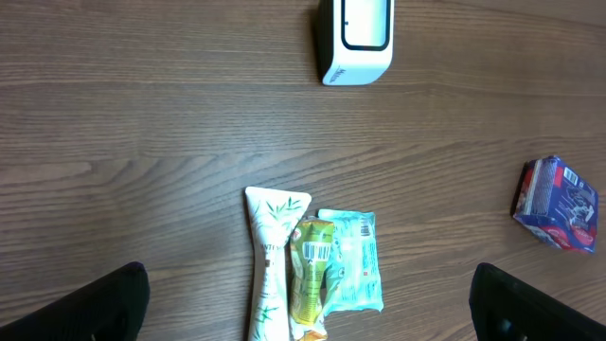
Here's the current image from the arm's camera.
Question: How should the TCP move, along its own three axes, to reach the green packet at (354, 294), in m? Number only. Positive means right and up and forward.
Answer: 0.061, -0.223, 0.196

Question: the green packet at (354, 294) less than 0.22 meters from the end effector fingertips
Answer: no

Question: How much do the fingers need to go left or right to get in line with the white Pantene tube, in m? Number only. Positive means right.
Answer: -0.032

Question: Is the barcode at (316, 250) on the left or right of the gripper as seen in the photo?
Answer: right

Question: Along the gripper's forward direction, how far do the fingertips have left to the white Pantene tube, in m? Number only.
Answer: 0.239

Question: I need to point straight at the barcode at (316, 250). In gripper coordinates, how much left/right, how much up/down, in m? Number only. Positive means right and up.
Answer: 0.014, -0.158

